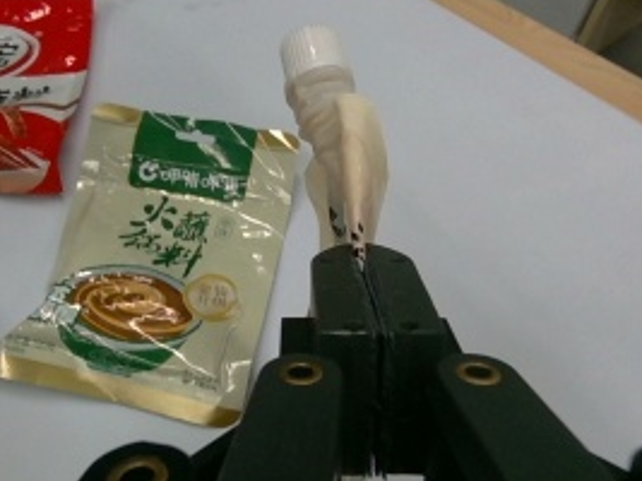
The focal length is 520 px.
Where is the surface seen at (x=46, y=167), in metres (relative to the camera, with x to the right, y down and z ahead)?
(-0.160, -0.043, 0.302)

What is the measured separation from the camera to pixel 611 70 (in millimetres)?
465

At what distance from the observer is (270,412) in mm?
61

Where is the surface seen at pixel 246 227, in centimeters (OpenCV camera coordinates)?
(-4.4, -0.8, 30.6)

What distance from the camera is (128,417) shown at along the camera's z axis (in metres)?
0.24

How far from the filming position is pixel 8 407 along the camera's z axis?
0.23 metres

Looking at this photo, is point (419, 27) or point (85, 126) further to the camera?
point (419, 27)

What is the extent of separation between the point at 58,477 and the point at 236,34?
1.130ft

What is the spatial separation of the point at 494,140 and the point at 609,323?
147mm

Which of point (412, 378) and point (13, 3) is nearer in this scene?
point (412, 378)

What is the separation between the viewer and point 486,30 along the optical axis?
0.49 m

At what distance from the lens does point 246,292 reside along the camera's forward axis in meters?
0.27

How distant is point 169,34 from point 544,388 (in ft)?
1.22

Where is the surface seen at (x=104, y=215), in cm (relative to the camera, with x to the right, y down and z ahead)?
(-12.3, -1.4, 29.5)

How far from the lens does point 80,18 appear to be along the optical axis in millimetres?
408

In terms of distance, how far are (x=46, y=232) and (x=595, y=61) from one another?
0.47m

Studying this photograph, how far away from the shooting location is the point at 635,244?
31.9 centimetres

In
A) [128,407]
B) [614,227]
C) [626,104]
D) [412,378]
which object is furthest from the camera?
[626,104]

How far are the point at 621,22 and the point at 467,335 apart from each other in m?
1.62

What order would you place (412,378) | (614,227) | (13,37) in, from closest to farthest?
(412,378), (614,227), (13,37)

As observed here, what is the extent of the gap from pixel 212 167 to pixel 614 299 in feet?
0.80

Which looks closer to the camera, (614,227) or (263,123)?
(614,227)

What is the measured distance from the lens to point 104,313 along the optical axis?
24.5 centimetres
